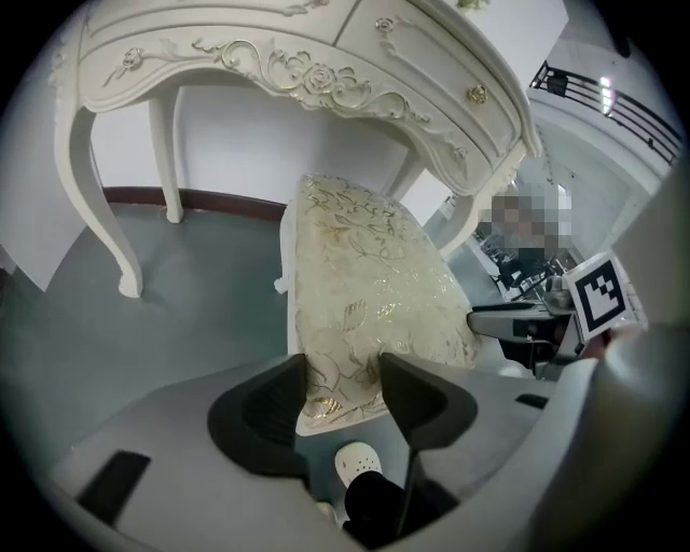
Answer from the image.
Which of the point at (459, 174) and the point at (403, 366) is at the front, depth-wise? The point at (403, 366).
Which of the point at (260, 180) and the point at (493, 231) is at the front, depth-wise? The point at (260, 180).
Which of the point at (387, 170) and the point at (360, 362) is at the front, depth-wise? The point at (360, 362).
